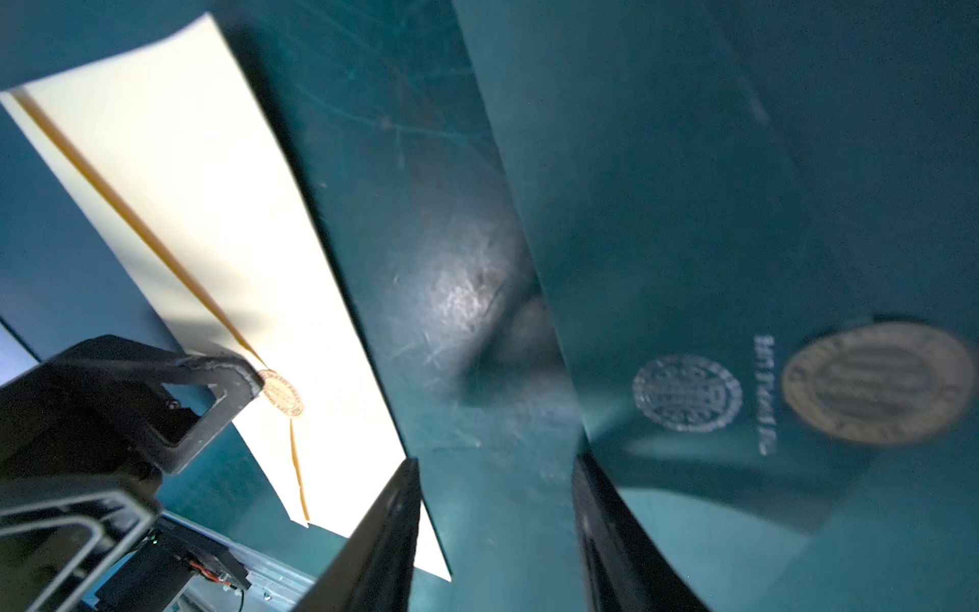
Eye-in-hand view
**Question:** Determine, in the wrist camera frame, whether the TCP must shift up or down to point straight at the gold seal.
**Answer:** To line up on the gold seal, the camera view shows the gripper should go up.

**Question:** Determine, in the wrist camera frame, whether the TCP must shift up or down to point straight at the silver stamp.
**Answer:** To line up on the silver stamp, the camera view shows the gripper should go up.

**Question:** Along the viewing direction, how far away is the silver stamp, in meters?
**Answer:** The camera's distance to the silver stamp comes out to 0.074 m.

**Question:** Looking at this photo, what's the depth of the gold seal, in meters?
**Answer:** In this image, the depth of the gold seal is roughly 0.060 m.

